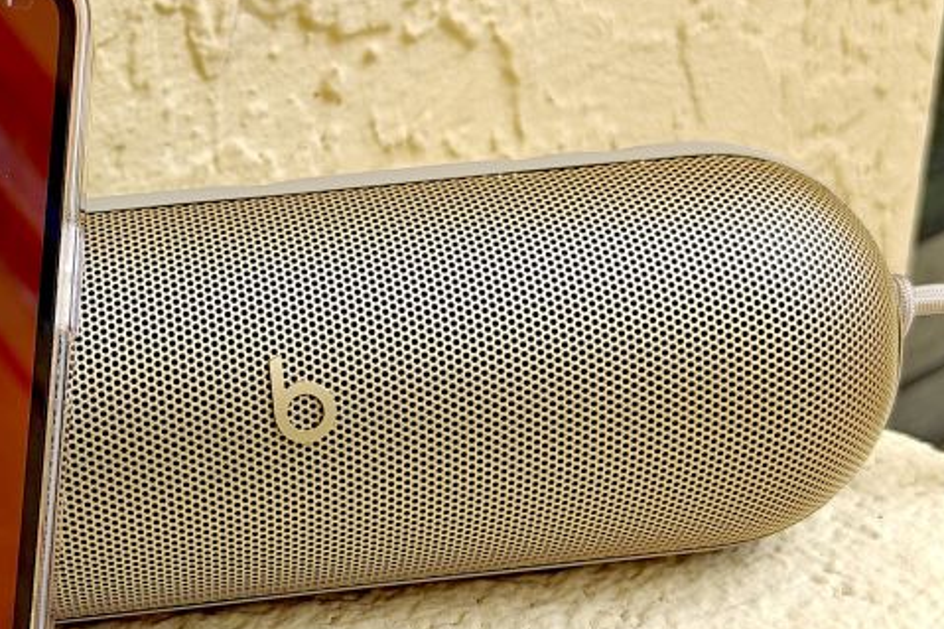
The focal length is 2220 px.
I'd like the distance from the camera to the perforated metal grille @ column 466, row 377. Report lengths in inches. Number only.
14.3
Looking at the picture, what's the actual width of the perforated metal grille @ column 466, row 377? Report lengths in inches. Number only.
2.6
